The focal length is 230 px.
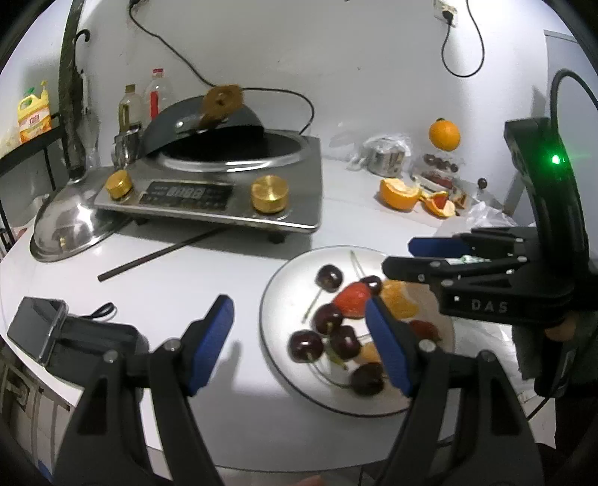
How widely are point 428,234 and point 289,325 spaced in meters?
0.32

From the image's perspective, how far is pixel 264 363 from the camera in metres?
0.17

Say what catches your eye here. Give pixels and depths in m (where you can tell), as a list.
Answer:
- white plate [283,359]: 0.159 m
- phone [37,329]
- induction cooker [224,194]: 0.252 m
- steel lid [67,228]
- chopstick [144,260]: 0.247 m

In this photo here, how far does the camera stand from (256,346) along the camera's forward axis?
185 millimetres

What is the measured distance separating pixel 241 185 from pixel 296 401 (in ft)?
0.78

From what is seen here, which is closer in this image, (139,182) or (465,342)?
(465,342)

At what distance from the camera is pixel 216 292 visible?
0.23m

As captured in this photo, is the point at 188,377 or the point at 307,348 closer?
the point at 188,377

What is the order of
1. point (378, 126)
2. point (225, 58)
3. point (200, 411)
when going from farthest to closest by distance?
point (378, 126) > point (225, 58) > point (200, 411)

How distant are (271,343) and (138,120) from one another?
27.60 inches

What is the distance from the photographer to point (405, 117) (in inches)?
22.83

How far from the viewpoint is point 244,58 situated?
478 mm

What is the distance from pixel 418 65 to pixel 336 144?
0.39m

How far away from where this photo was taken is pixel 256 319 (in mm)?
210

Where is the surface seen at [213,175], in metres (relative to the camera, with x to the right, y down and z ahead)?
(-0.109, -0.085, 0.277)

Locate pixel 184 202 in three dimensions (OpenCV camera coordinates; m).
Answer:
(-0.133, -0.046, 0.241)

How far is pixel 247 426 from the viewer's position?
0.13 metres

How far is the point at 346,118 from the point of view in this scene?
1.948ft
